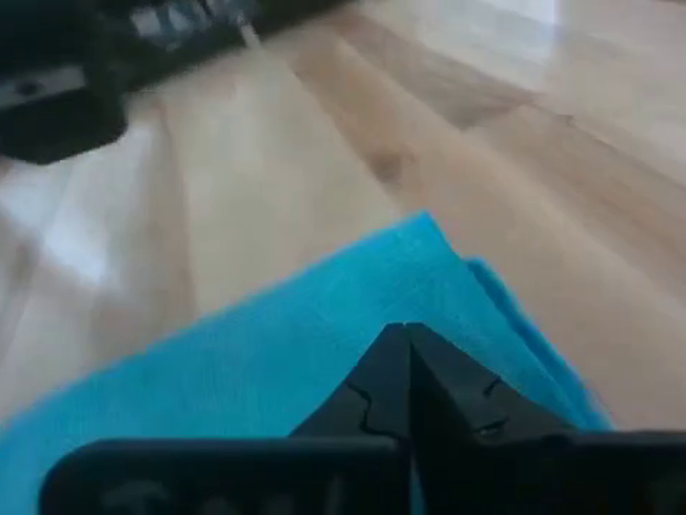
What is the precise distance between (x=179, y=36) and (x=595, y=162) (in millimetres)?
352

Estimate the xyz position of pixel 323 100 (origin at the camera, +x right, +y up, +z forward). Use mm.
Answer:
(-11, 90, 268)

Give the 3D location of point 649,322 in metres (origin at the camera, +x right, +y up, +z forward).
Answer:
(0.076, -0.016, 0.111)

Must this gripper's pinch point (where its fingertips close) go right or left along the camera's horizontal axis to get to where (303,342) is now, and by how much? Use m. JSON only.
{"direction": "left", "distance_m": 0.026}

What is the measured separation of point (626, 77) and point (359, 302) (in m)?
0.151

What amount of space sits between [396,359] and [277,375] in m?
0.060

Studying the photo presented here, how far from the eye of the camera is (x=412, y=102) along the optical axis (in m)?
0.233

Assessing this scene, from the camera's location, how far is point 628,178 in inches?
5.81

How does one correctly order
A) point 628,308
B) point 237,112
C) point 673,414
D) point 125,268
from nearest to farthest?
point 673,414, point 628,308, point 125,268, point 237,112

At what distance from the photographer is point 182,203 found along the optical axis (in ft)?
0.766

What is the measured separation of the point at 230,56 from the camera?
0.391 metres

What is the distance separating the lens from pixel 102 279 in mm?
208

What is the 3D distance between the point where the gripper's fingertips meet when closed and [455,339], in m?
0.021

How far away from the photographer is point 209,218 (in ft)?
0.708

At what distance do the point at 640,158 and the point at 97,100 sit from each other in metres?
0.181

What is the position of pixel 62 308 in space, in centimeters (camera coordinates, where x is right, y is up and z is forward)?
(-12.1, -2.2, 20.3)

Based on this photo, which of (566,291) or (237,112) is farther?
(237,112)

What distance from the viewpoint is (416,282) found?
0.141 metres

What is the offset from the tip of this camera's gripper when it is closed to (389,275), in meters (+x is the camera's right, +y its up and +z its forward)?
(0.000, 0.013, 0.038)

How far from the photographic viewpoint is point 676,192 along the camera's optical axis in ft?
0.449

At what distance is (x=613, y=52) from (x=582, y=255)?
0.428 ft

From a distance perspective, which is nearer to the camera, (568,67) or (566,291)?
(566,291)

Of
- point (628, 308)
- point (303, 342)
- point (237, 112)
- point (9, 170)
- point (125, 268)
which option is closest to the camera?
point (628, 308)

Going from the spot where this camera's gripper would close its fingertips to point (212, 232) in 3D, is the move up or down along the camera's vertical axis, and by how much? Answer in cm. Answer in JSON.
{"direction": "up", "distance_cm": 3.0}

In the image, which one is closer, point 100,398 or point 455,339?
point 455,339

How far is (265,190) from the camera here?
0.216 meters

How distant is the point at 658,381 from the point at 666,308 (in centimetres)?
2.1
